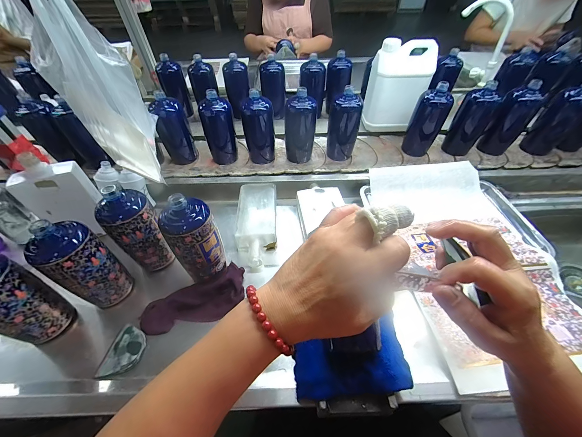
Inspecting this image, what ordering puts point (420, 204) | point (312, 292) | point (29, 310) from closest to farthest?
point (312, 292), point (29, 310), point (420, 204)

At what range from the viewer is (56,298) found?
41.2 cm

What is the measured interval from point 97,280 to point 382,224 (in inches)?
18.02

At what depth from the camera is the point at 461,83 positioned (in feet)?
4.052

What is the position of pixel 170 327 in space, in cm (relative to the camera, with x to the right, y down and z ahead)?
(-21.2, 19.1, 43.1)

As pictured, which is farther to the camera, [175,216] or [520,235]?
[520,235]

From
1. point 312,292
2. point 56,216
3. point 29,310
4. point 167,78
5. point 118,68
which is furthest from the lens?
point 167,78

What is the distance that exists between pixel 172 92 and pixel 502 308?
1.001 meters

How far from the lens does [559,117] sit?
0.680m

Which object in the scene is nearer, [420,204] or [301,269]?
[301,269]

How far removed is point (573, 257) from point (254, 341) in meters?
0.899

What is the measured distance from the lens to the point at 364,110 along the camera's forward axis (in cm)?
78.5

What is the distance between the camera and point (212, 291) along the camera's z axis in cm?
45.0

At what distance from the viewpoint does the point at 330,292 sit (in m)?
0.179

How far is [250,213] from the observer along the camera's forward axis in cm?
55.4

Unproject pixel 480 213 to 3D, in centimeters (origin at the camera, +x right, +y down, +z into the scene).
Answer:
(47.5, -1.3, 61.6)

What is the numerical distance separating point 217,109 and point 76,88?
11.65 inches

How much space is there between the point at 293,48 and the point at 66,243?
118.9 cm

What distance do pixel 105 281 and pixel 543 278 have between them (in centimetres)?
80.1

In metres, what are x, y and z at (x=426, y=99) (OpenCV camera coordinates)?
(0.349, -0.306, 0.634)

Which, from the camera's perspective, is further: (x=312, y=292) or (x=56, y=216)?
(x=56, y=216)

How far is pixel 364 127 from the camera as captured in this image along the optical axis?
2.641ft

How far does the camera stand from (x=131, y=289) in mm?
483
